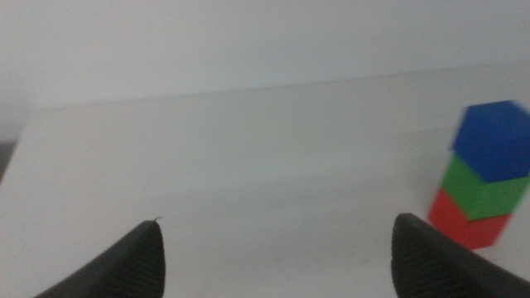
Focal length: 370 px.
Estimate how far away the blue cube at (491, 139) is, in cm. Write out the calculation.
True size ~ 6.9 cm
Edge pixels: (491, 103), (491, 181)
Size in the image = 181 - 103 = 78 px
Depth = focal length * true size / size in the image = 370 * 6.9 / 78 = 32.7 cm
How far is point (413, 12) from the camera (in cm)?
65.7
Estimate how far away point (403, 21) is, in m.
0.663
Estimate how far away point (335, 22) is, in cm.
63.4
